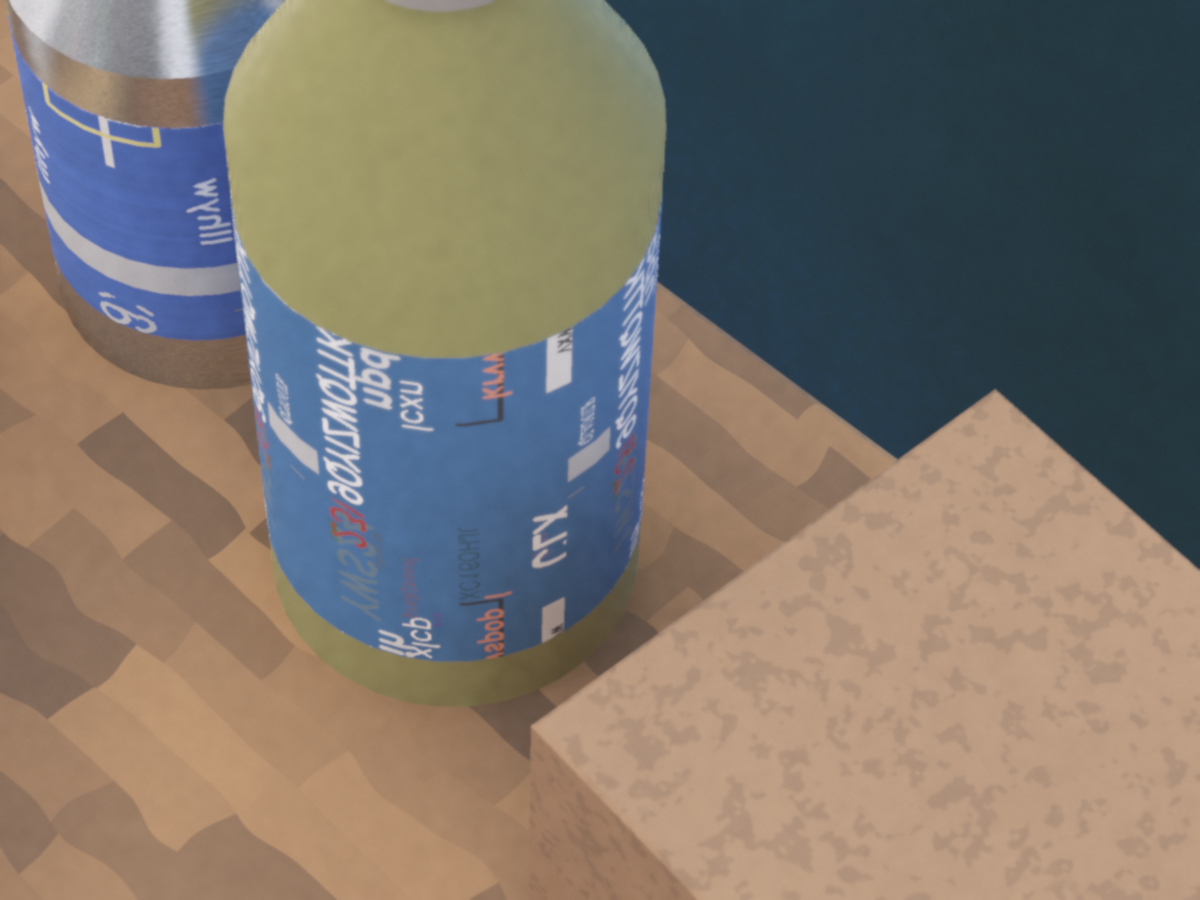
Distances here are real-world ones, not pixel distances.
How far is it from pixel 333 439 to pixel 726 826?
88mm

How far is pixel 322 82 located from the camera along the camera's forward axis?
1.427 ft

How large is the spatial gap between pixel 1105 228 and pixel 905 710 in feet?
2.037

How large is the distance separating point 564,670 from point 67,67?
131 millimetres

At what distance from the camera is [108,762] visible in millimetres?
528

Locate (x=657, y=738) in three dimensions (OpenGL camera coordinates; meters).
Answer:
(0.008, -0.041, -0.450)

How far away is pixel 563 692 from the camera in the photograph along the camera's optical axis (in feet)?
1.765

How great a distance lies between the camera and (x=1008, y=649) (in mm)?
460

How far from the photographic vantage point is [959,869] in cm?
43.9

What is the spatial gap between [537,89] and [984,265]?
697 mm

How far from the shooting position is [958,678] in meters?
0.457

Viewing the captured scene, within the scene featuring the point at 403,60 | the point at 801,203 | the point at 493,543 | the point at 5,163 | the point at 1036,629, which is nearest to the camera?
the point at 403,60

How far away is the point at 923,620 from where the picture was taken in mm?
462

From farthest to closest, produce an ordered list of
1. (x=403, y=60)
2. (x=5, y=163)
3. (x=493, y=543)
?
(x=5, y=163) → (x=493, y=543) → (x=403, y=60)

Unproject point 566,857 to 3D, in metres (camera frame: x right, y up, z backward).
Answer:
(-0.005, -0.061, -0.471)

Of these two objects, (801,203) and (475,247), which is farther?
(801,203)

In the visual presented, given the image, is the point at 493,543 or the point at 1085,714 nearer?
the point at 1085,714

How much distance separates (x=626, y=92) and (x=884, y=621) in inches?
3.39

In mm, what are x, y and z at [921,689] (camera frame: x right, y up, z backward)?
(47, -35, -455)

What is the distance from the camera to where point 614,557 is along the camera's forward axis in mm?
525

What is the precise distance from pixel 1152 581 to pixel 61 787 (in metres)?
0.185

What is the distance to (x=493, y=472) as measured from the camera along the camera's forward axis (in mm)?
479
